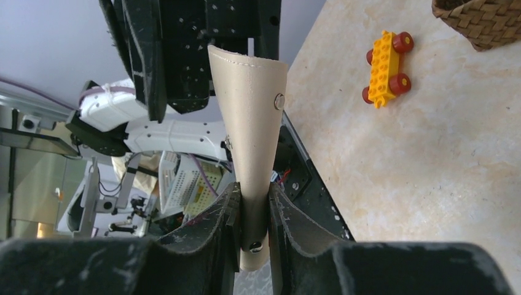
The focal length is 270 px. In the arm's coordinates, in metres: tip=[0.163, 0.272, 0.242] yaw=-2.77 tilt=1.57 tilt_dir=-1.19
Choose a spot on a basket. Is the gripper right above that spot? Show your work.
Basket: at (485, 19)
Where the gripper would land: (478, 253)
Offset right in the picture ≈ 0.120 m
Offset up in the picture ≈ 0.162 m
Picture right, in the arm's axes = (cos(yaw), sin(yaw)) = (cos(-2.77), sin(-2.77)) = (-0.932, -0.363)
Picture up, in the arm's axes = (-sin(yaw), cos(yaw)) = (0.363, -0.932)
Move = offset right × picture right + offset up × picture up = 0.120 × (-0.932, -0.363) + 0.162 × (0.363, -0.932) = (-0.053, -0.195) m
New position = tip + move = (0.163, 0.272) + (-0.053, -0.195) = (0.110, 0.077) m
Length of the move = √((-0.053)² + (-0.195)²) = 0.202 m
Lined up (within 0.02 m)? 0.202 ≥ 0.02, so no
